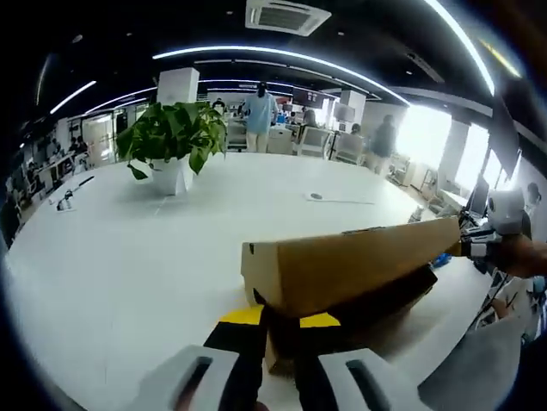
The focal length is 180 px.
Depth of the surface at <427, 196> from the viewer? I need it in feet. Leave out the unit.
10.4

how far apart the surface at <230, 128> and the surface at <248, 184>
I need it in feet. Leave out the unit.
8.9

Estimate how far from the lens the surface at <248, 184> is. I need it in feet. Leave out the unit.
2.1

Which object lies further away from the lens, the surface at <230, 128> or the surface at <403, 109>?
surface at <403, 109>

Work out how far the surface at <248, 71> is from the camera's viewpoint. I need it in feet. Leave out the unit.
15.0

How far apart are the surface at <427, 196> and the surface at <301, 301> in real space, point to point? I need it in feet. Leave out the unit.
15.6

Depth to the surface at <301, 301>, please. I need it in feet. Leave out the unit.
0.3

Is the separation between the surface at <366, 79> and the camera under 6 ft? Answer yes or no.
No.

